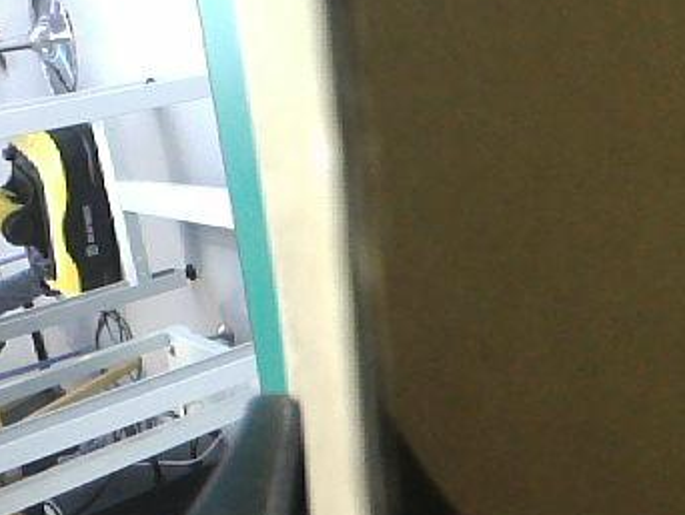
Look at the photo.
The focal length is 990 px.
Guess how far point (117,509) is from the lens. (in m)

2.161 metres

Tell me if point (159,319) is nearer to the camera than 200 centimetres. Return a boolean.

False

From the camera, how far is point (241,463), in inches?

3.9 inches

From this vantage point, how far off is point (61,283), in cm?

334.3 centimetres

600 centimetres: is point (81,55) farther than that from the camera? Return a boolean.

False

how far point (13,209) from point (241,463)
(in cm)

353.4 centimetres

